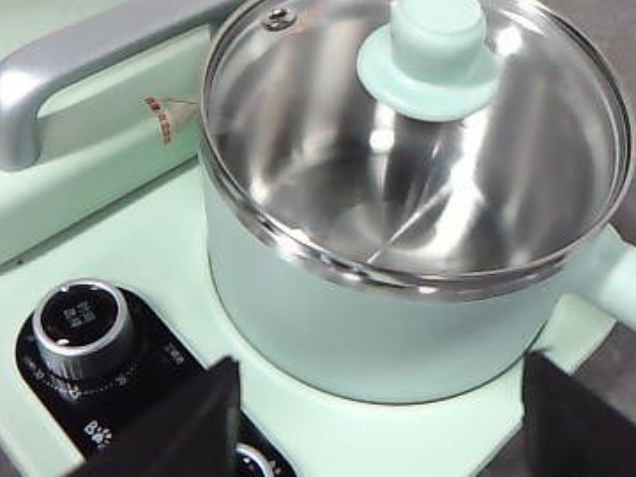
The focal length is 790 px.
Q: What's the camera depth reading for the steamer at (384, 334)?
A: 10.5 inches from the camera.
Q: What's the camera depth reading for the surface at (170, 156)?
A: 14.2 inches from the camera.
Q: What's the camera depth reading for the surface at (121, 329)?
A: 11.9 inches from the camera.
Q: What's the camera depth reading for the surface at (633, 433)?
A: 3.7 inches from the camera.
